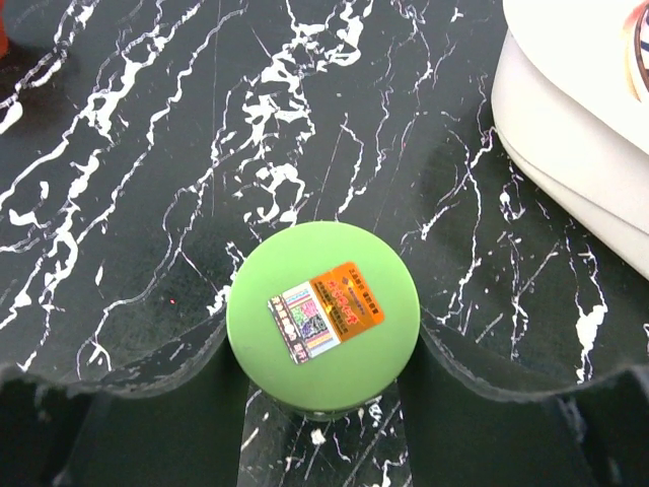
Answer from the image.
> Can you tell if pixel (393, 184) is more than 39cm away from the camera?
No
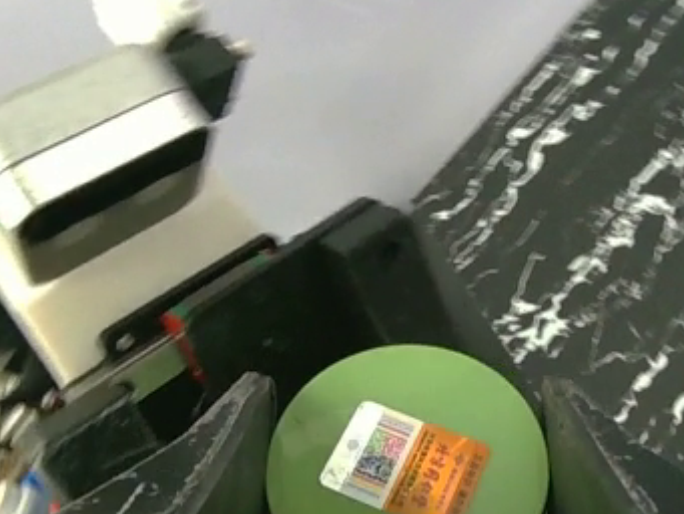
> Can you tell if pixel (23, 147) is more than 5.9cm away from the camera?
Yes
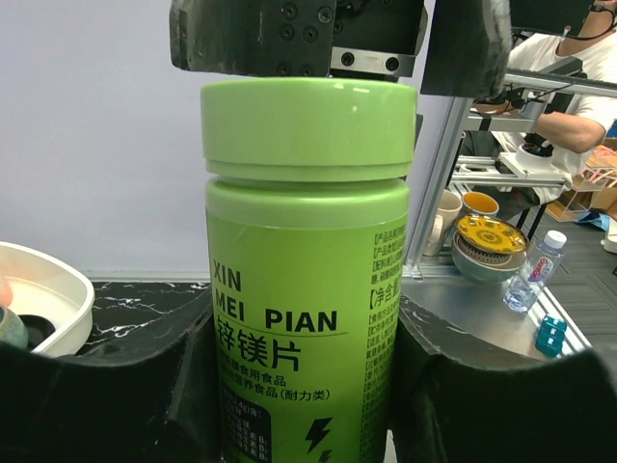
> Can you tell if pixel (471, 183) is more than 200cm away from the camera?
No
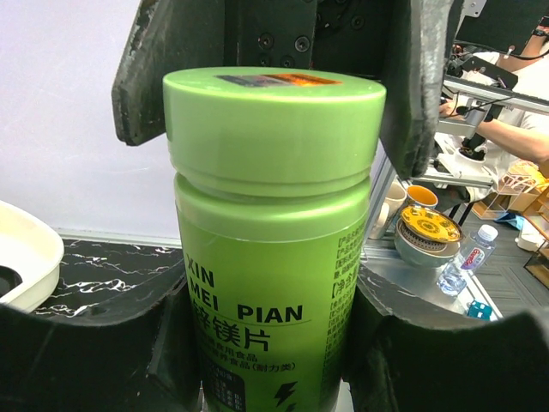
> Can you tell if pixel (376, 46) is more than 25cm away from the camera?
No
